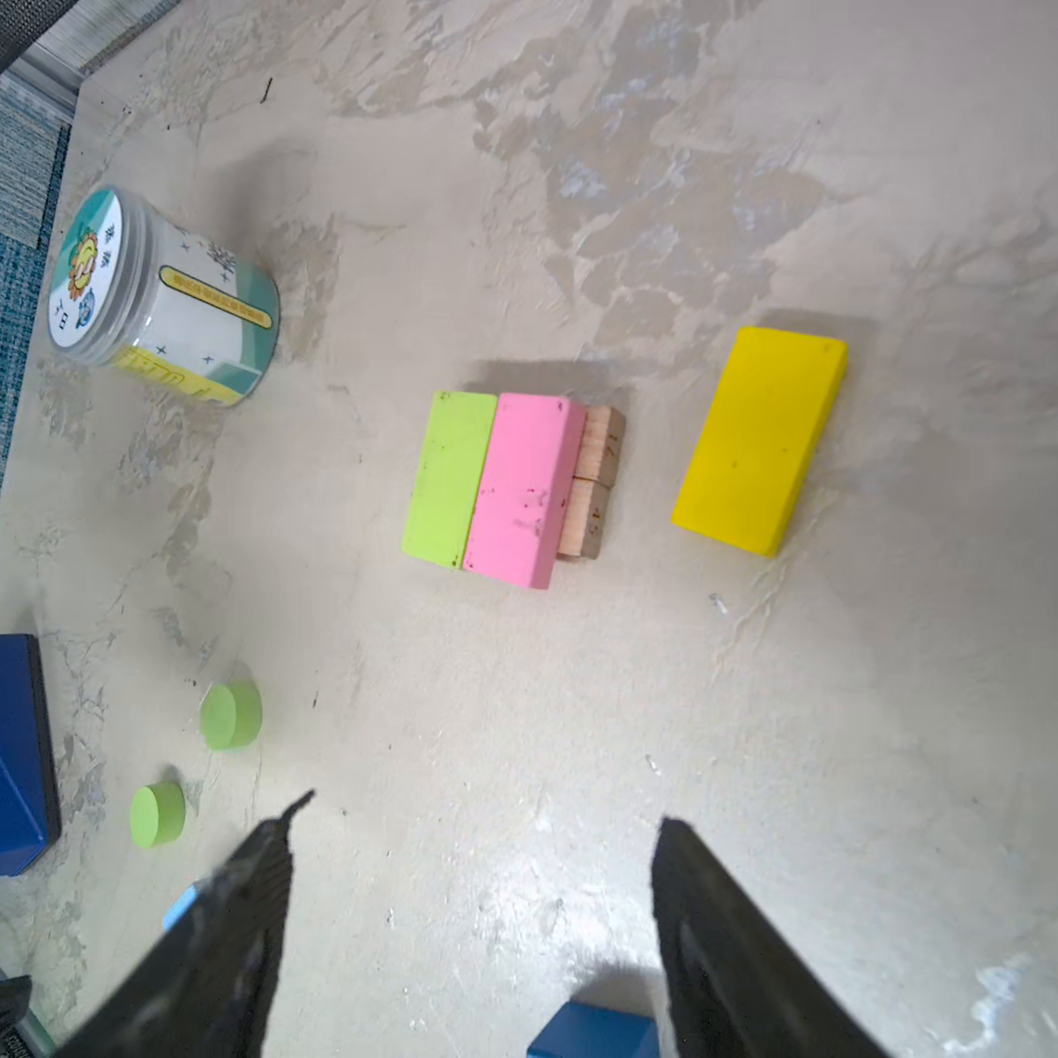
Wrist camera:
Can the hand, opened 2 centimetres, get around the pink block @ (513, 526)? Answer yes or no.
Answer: No.
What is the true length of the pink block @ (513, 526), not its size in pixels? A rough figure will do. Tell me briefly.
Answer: Judging from the image, the pink block @ (513, 526) is about 6 centimetres long.
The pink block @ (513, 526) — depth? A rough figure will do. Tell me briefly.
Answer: Looking through the camera, the pink block @ (513, 526) is about 20 centimetres away.
